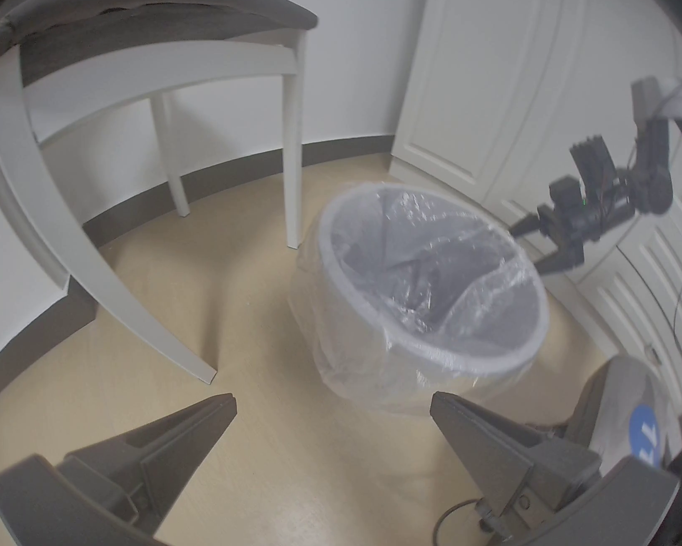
From the viewpoint of this photo, the spot at pixel (271, 299) is 399mm away.
From the viewpoint of this photo, the spot at pixel (261, 213) is 578mm away.
From the viewpoint of this photo, the spot at pixel (430, 142) is 663mm away.
From the viewpoint of this photo, the spot at pixel (507, 238) is 228mm away.
From the viewpoint of this photo, the spot at pixel (412, 114) is 652mm away.
From the viewpoint of this photo, the spot at pixel (234, 235) is 504mm away.
